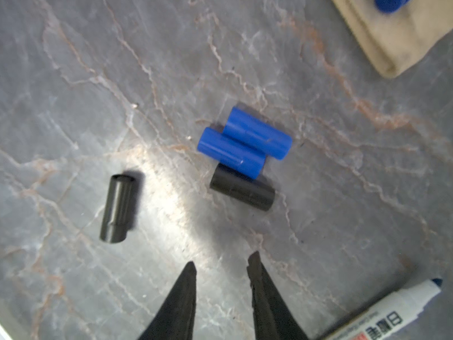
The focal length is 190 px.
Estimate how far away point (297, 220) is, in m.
0.11
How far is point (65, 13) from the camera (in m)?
0.10
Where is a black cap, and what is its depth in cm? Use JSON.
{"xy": [251, 191], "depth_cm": 10.3}
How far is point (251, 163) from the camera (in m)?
0.10
